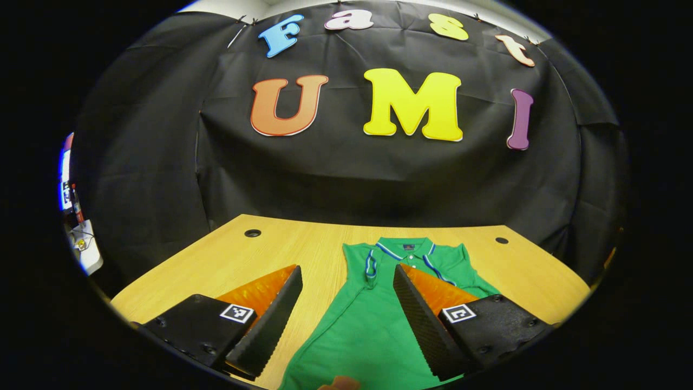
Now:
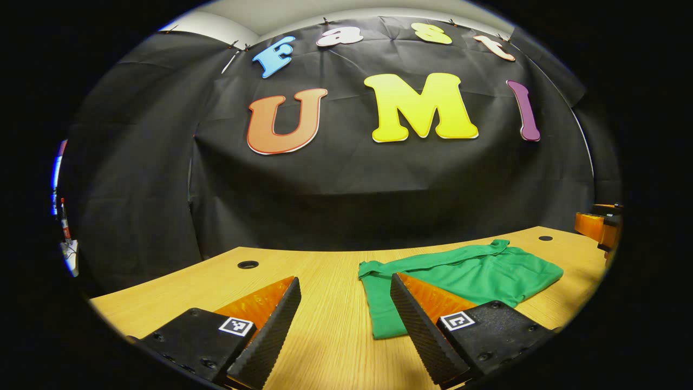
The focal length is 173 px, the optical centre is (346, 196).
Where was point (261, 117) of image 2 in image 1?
[264, 99]
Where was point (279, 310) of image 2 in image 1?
on the gripper
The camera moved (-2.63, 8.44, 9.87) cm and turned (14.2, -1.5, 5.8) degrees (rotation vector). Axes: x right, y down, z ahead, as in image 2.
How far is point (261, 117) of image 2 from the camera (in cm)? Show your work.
Match in image 1: (264, 99)
Lens distortion: too large to triangulate
Depth by eye: about 56.1 cm
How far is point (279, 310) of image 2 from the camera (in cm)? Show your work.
Match in image 1: it moves with the camera, so can't triangulate
Depth by eye: about 7.9 cm
